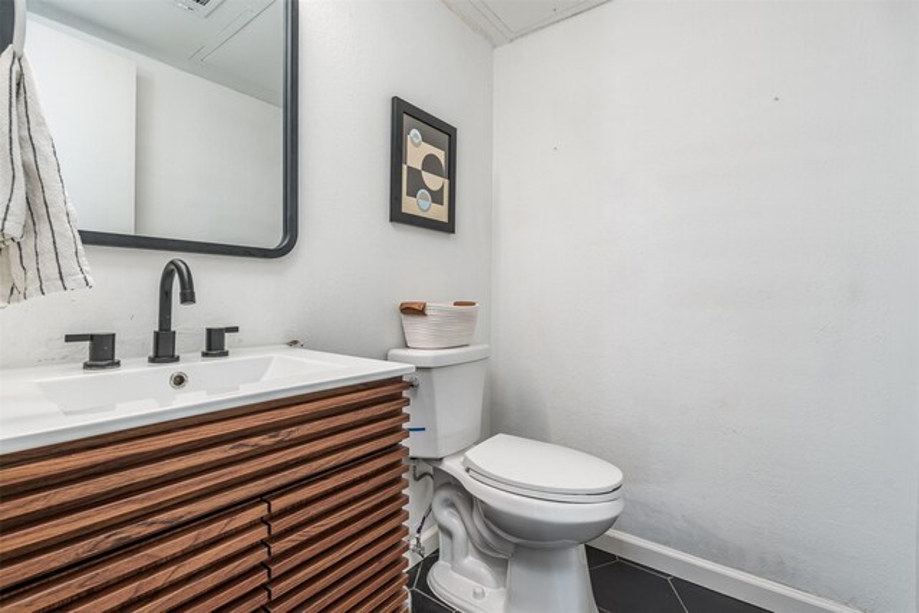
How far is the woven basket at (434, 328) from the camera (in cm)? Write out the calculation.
Endpoints: (400, 322), (477, 322)
Actual size ≈ 25.5 cm
Apparent size = 477 − 400 = 77 px
Focal length ≈ 430 px
Depth = focal length × actual size ÷ apparent size = 430 × 25.5 ÷ 77 = 142.4 cm
